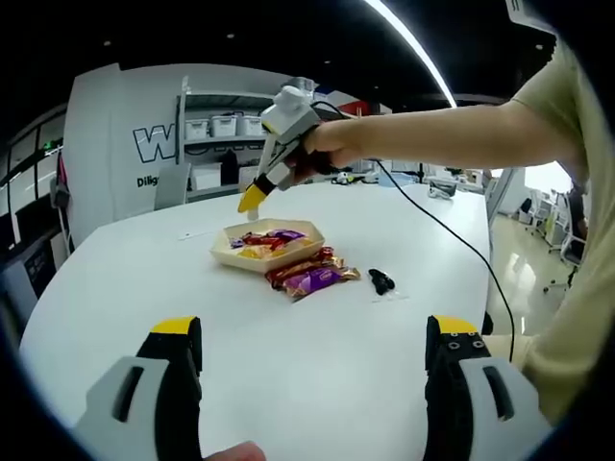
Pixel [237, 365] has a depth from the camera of 0.144 m.
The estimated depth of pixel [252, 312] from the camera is 0.216 m.
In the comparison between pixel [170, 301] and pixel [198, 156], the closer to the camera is pixel [170, 301].
